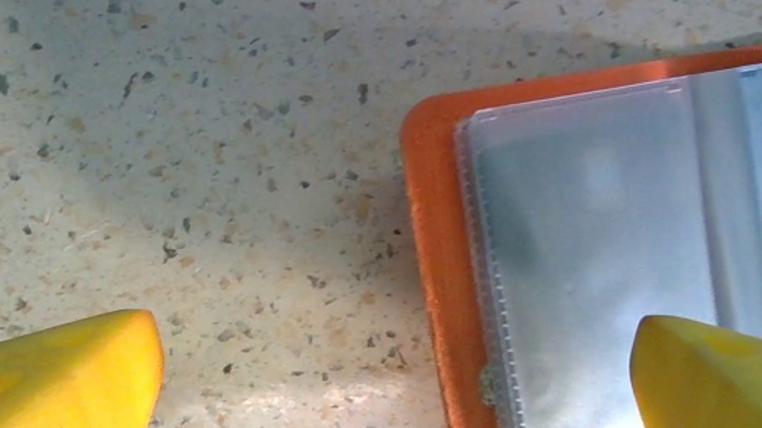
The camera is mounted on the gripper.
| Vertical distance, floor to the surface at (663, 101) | 0.019m. |
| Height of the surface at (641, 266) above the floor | 0.021m. |
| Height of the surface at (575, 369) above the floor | 0.027m. |
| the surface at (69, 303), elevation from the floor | 0.000m. |
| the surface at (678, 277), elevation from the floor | 0.018m. |
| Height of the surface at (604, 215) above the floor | 0.023m. |
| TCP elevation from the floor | 0.031m. |
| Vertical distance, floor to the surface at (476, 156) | 0.028m. |
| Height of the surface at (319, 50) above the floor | 0.000m. |
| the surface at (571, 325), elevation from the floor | 0.026m. |
